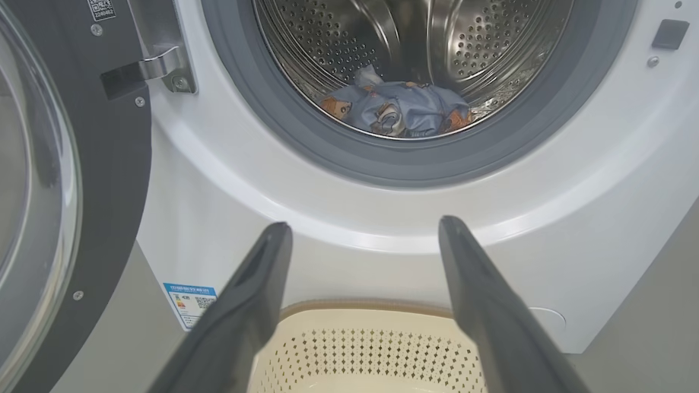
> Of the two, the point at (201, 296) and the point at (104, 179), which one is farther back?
The point at (201, 296).
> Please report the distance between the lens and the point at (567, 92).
0.278 m.
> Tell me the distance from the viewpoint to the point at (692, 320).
0.537 m.
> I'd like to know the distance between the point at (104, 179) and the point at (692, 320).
0.773 m.
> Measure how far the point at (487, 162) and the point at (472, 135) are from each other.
0.032 m.
